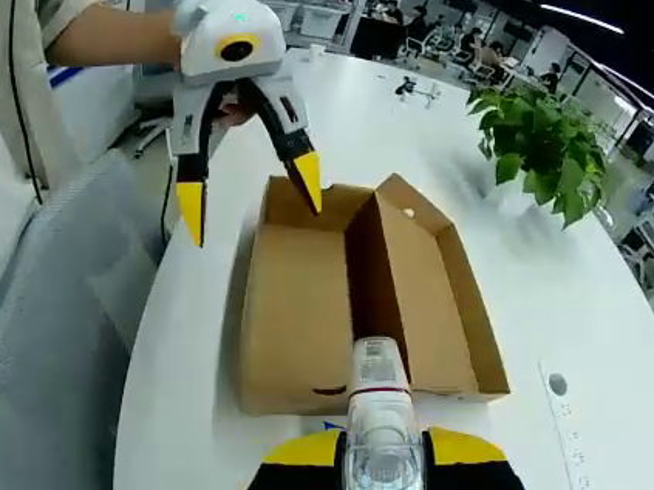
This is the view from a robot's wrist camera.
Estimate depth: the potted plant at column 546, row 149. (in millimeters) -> About 515 mm
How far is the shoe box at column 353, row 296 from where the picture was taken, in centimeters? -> About 43.3 cm
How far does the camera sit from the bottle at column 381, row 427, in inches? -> About 4.2 in
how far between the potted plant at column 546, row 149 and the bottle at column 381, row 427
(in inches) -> About 24.9 in
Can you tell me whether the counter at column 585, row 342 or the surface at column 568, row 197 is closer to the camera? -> The counter at column 585, row 342
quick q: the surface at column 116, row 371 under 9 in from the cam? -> No
